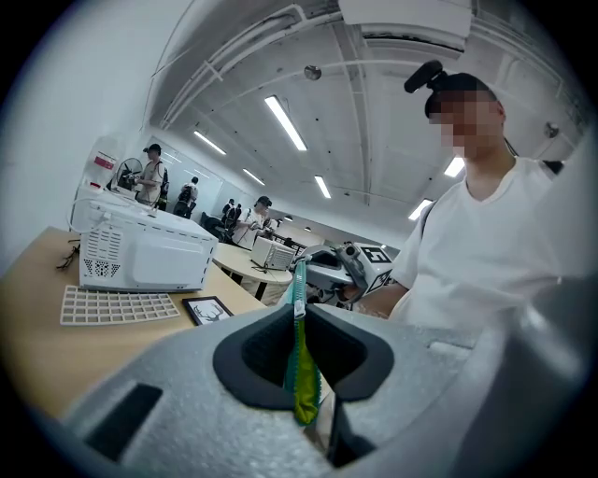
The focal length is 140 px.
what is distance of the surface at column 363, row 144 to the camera It's roughly 239.8 centimetres from the lens.
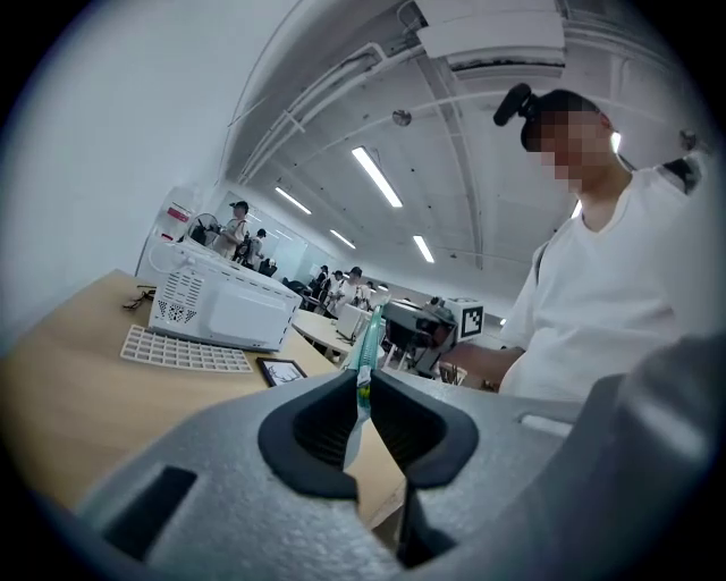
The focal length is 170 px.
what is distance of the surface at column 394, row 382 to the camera It's roughly 8.6 centimetres from the lens.
